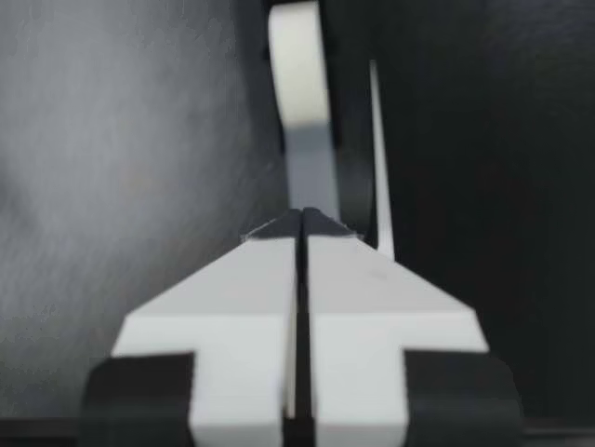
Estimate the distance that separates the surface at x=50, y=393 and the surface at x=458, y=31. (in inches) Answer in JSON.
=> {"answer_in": 10.9}
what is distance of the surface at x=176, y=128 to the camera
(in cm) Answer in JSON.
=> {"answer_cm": 29.3}
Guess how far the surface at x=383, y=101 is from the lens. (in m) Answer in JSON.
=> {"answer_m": 0.277}
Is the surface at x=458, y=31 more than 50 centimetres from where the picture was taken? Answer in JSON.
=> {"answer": false}
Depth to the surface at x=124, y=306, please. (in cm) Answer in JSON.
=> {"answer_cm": 30.8}
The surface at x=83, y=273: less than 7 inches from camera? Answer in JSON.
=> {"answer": false}
